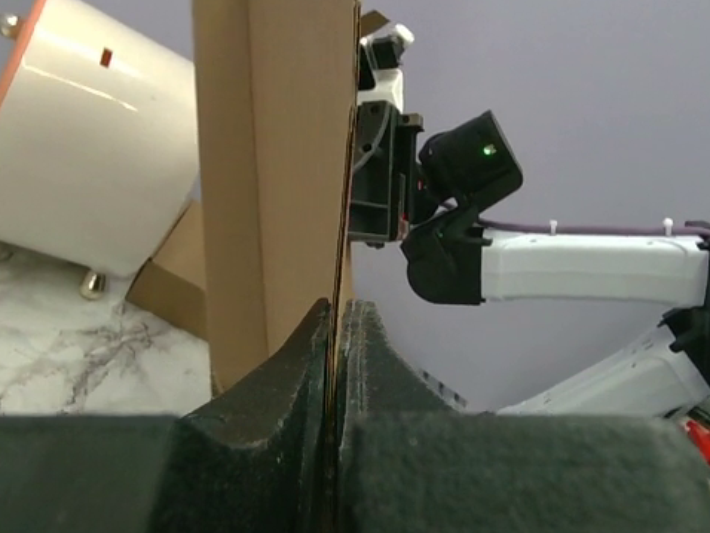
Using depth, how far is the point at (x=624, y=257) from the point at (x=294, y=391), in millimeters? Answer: 440 mm
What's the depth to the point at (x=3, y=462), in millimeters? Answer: 33 mm
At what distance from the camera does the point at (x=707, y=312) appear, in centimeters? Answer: 45.4 cm
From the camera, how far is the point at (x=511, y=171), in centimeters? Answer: 45.9 cm
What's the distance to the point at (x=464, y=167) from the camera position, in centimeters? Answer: 46.4 cm
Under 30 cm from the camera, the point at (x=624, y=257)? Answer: no
